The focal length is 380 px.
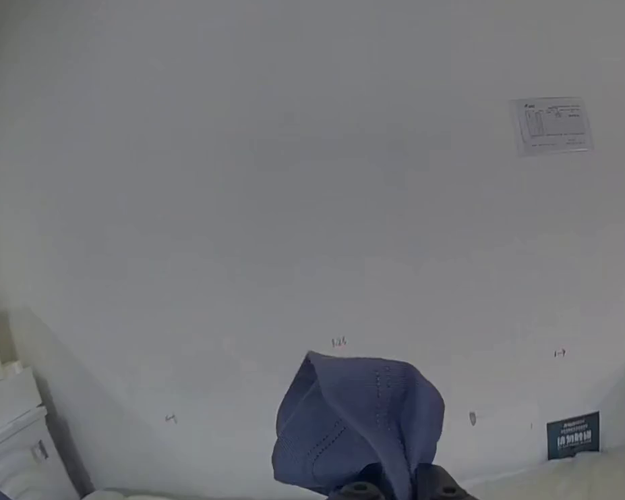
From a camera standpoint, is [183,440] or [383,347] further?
[183,440]

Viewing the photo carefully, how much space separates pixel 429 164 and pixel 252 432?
943 millimetres

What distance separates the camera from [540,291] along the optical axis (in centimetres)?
88.4

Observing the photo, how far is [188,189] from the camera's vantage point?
1137 millimetres

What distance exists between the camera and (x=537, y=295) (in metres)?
0.89

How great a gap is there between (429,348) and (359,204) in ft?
1.41

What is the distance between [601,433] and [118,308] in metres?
1.62

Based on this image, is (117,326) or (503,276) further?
(117,326)

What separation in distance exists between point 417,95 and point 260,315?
29.31 inches

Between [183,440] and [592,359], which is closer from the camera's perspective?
[592,359]

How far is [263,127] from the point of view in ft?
3.52

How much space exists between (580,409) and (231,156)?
1267mm

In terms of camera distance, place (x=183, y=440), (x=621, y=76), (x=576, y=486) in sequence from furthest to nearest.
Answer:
1. (x=183, y=440)
2. (x=621, y=76)
3. (x=576, y=486)

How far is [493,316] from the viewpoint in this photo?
92.0cm

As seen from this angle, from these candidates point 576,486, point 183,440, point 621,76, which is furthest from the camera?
point 183,440

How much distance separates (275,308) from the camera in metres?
1.07

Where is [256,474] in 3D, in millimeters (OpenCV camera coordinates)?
(-217, 712, 1110)

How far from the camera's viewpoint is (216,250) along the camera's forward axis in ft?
3.66

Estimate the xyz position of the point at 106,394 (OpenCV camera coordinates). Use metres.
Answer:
(-0.802, 0.497, 1.268)

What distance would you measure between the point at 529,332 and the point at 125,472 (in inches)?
61.34

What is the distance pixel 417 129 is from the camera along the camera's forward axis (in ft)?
3.16

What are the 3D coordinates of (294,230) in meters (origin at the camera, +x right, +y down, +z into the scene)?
(-0.049, -0.054, 1.053)

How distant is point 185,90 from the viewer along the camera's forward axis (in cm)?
113.9
